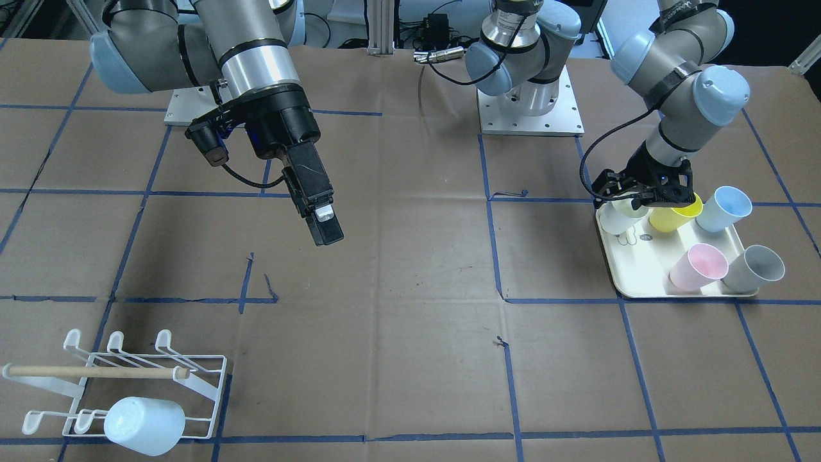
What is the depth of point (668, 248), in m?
0.942
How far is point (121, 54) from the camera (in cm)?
52.7
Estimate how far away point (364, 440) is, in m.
0.734
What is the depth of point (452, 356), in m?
0.807
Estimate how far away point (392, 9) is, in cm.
108.5
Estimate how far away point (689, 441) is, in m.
0.760
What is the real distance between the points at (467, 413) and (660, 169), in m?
0.526
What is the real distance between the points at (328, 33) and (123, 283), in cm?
182.5
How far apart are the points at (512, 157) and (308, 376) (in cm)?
65.3
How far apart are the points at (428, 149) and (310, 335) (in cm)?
49.9
